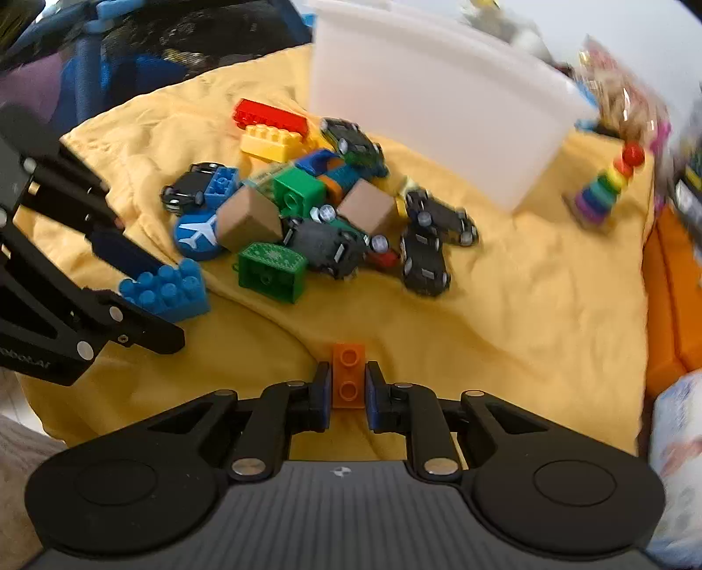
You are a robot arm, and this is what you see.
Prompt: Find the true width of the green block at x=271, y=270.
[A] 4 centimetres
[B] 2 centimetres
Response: [A] 4 centimetres

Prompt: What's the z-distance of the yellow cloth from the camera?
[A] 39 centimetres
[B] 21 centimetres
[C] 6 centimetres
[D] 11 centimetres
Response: [B] 21 centimetres

